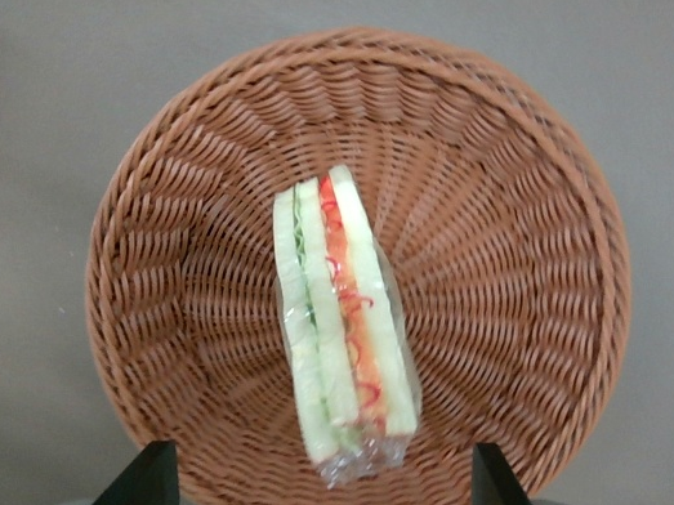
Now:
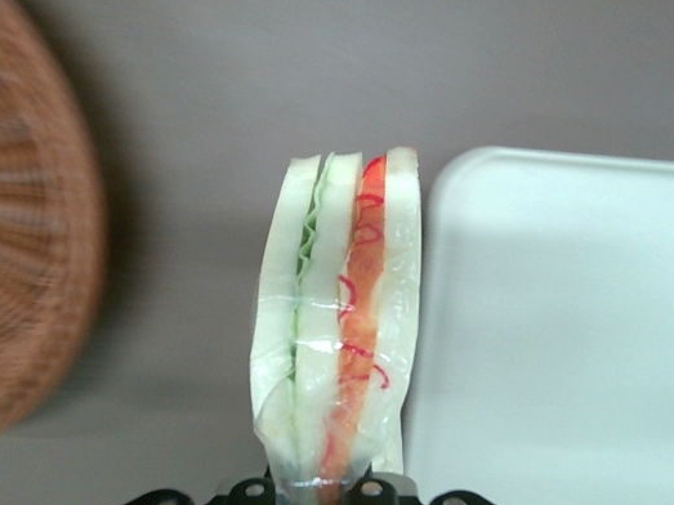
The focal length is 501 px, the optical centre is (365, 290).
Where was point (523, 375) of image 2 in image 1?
out of view
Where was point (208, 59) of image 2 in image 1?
[666, 284]
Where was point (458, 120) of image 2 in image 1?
out of view
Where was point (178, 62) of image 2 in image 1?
[642, 279]
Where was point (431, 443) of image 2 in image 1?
out of view
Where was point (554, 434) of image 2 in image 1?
out of view
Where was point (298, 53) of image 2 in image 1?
out of view
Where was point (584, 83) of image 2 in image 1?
out of view
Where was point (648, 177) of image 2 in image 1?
out of view
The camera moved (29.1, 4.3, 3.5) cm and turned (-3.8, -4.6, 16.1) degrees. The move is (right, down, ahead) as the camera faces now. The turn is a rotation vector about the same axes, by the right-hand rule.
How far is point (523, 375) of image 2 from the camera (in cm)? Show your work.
Match in image 1: out of view, so can't triangulate
Depth by eye ≈ 31.7 cm
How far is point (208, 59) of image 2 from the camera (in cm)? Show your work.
Match in image 1: (666, 284)
Lens distortion: small
Corrected for the turn = (666, 284) rotated by (3.8, 4.6, -16.1) degrees = (707, 155)
Shift in x = 707 − 208 = 499 px
Pixels from centre = 707 − 365 = 342 px
Depth = (focal length × move right − pixels from centre × move ahead) ÷ shift = (501 × 29.1 − 342 × 3.5) ÷ 499 = (14579.1 − 1197) ÷ 499 = 13382.1 ÷ 499 = 26.8 cm
